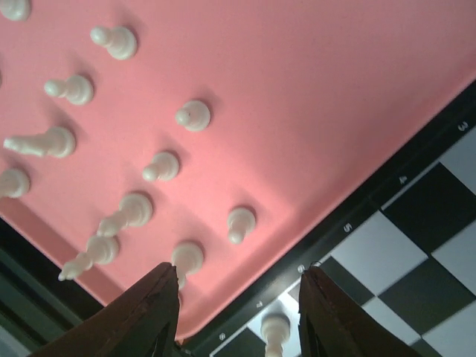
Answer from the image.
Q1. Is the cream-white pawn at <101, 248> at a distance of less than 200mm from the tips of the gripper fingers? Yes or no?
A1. Yes.

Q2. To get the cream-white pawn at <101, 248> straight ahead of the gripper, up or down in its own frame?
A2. Down.

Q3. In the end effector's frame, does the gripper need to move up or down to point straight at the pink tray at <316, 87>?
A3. Up.

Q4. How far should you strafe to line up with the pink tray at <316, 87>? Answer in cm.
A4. 3.5cm right.

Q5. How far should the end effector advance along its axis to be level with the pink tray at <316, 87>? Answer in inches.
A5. Approx. 2.9in.

